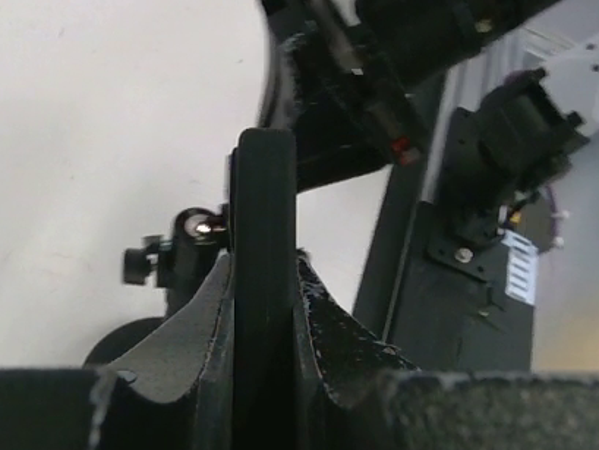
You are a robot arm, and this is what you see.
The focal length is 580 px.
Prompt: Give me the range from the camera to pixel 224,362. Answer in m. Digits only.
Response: 0.088

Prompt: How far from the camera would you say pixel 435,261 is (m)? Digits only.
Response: 0.537

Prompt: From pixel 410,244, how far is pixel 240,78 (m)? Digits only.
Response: 0.231

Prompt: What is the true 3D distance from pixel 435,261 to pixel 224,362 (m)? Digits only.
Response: 0.470

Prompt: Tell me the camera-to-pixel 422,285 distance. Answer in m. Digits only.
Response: 0.523

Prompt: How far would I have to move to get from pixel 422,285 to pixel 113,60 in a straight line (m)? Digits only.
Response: 0.353

